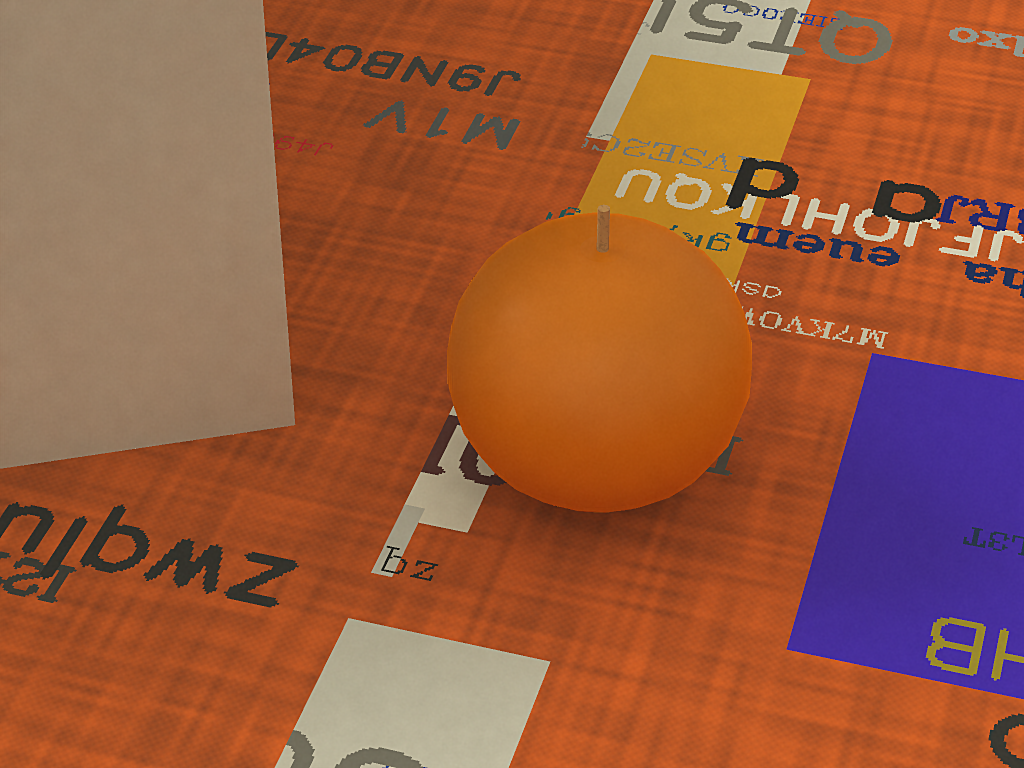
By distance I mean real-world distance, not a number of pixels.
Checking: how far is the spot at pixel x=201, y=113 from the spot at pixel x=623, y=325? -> About 9.5 cm
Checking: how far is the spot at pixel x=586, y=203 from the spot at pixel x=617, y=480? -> About 13.5 cm
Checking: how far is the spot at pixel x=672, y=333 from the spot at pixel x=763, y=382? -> About 7.5 cm
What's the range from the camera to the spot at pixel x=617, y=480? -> About 48.2 cm
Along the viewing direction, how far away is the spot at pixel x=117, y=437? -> About 52.4 cm
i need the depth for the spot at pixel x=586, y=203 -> About 60.0 cm
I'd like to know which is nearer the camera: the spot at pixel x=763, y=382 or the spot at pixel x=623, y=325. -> The spot at pixel x=623, y=325
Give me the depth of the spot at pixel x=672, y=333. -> About 47.5 cm
